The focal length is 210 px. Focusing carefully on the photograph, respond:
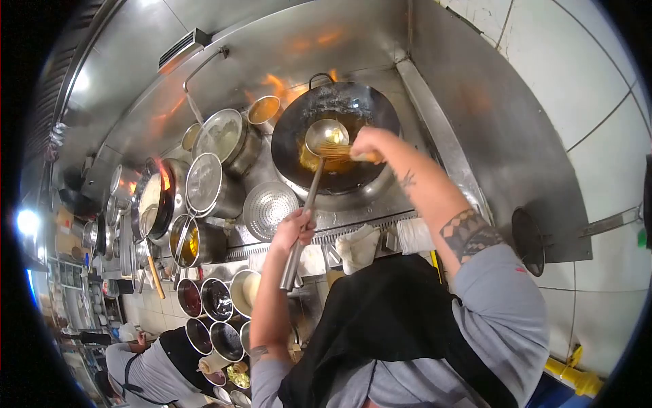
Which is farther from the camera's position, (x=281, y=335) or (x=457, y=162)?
(x=457, y=162)

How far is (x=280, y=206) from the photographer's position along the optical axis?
0.785 m

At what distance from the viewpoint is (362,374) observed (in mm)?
183

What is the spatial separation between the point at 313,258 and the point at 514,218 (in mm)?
640

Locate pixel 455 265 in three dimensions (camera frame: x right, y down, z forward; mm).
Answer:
(154, 86, 241)

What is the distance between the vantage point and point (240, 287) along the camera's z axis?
0.659m

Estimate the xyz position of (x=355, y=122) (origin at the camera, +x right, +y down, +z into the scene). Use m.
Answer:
(0.054, -0.302, 0.766)

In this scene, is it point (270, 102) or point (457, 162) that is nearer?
point (457, 162)

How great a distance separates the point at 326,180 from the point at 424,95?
58.2 centimetres

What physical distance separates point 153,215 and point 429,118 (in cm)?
136.7

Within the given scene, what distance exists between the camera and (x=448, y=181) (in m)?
0.299

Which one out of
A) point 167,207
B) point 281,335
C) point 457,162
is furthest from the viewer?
point 167,207

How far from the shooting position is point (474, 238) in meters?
0.235

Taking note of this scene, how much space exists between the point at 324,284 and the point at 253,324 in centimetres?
107.0

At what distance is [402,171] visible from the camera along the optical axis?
1.229 ft

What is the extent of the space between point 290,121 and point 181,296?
0.861 metres

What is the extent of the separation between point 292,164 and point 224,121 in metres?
0.494

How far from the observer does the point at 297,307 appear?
99.4 cm

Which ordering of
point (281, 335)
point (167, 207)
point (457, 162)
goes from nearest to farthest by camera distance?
point (281, 335) < point (457, 162) < point (167, 207)

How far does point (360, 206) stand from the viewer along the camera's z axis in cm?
81.6

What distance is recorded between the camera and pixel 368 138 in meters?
0.475

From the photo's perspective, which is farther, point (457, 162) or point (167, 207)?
point (167, 207)

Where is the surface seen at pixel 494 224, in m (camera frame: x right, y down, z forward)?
(0.538, 0.081, 0.584)
